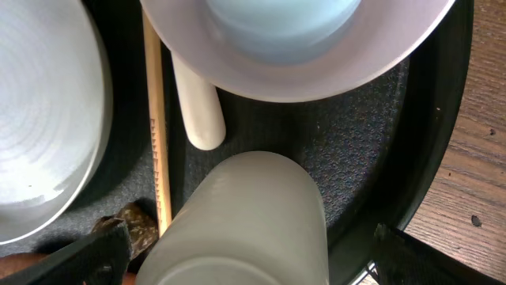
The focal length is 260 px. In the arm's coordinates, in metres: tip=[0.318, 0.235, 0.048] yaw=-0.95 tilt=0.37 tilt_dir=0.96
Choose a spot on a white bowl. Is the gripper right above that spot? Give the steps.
White bowl: at (392, 23)
Spot straight below the gripper: (250, 235)
Offset right in the picture ≈ 0.054 m
Offset up in the picture ≈ 0.083 m
Picture right, in the arm's axes = (cos(yaw), sin(yaw)) = (cos(-0.95), sin(-0.95)) = (0.582, -0.813)
Picture up, in the arm's axes = (-sin(yaw), cos(yaw)) = (0.813, 0.582)
Move = offset right × picture right + offset up × picture up = 0.054 × (0.582, -0.813) + 0.083 × (0.813, 0.582) = (0.099, 0.004) m
Target = tip + move = (0.318, 0.235) + (0.099, 0.004) = (0.417, 0.239) m
Distance to move = √(0.099² + 0.004²) = 0.099 m
Lined up (within 0.02 m)? 0.099 ≥ 0.02, so no
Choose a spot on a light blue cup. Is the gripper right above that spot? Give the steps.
Light blue cup: at (283, 31)
Spot straight below the gripper: (250, 235)
Offset right in the picture ≈ 0.010 m
Offset up in the picture ≈ 0.090 m
Picture right, in the arm's axes = (cos(yaw), sin(yaw)) = (cos(-0.95), sin(-0.95)) = (0.582, -0.813)
Picture up, in the arm's axes = (-sin(yaw), cos(yaw)) = (0.813, 0.582)
Move = offset right × picture right + offset up × picture up = 0.010 × (0.582, -0.813) + 0.090 × (0.813, 0.582) = (0.079, 0.044) m
Target = tip + move = (0.318, 0.235) + (0.079, 0.044) = (0.397, 0.279) m
Distance to move = √(0.079² + 0.044²) = 0.090 m
Lined up (within 0.02 m)? 0.090 ≥ 0.02, so no
